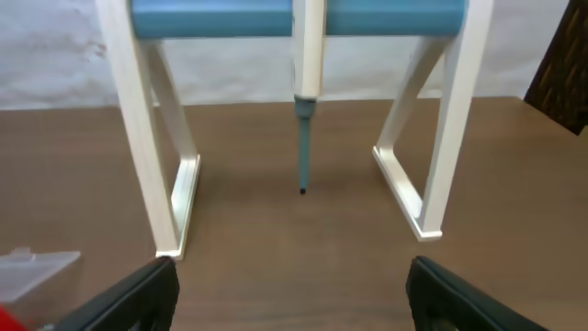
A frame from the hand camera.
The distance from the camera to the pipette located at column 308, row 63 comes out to 23 cm.
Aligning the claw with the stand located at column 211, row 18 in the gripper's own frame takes 7 cm left and 7 cm up.
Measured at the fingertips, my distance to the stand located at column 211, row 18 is 22 cm.
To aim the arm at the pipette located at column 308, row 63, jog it 1 cm right and 4 cm up.
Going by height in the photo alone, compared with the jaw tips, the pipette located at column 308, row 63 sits higher.
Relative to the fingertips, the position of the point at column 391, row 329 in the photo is lower.
